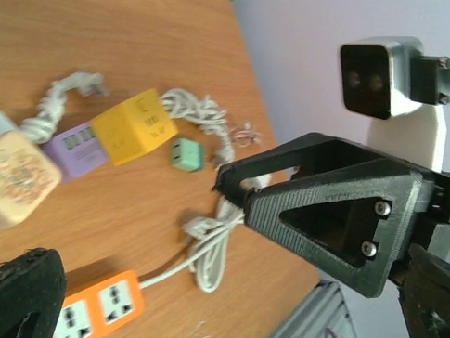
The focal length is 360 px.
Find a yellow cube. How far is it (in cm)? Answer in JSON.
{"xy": [140, 124], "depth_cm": 37.8}
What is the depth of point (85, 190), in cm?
40.7
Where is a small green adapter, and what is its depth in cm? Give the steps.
Pixel: (183, 153)
Edges: (171, 154), (204, 154)
Size in pixels = 204 - 171 = 33 px
Real size ≈ 5.0 cm
Distance from the camera = focal length · real size / size in pixels = 360 · 5.0 / 33 = 54.5 cm
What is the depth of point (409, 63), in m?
0.186
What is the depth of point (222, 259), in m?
0.518
